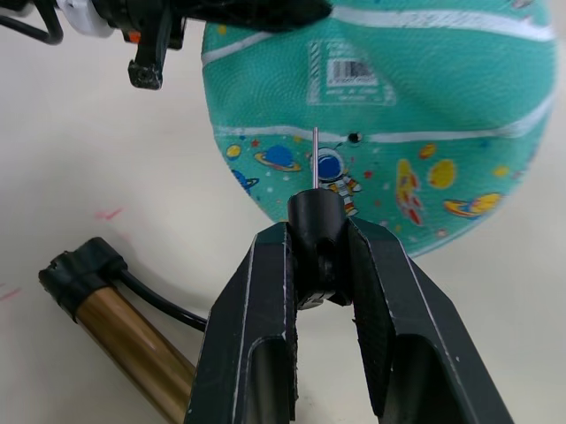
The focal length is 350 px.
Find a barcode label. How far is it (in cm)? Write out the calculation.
Pixel: (345, 71)
Endpoints: (327, 72), (372, 71)
Size in pixels = √((372 - 327)² + (72 - 71)²) = 45 px
Physical size ≈ 2.1 cm
Depth = focal length × physical size / size in pixels = 350 × 2.1 / 45 = 16.3 cm
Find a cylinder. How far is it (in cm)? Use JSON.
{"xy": [154, 366], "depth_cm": 18.1}
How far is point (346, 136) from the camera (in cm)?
17.3
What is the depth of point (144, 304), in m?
0.221
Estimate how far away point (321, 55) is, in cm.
16.0
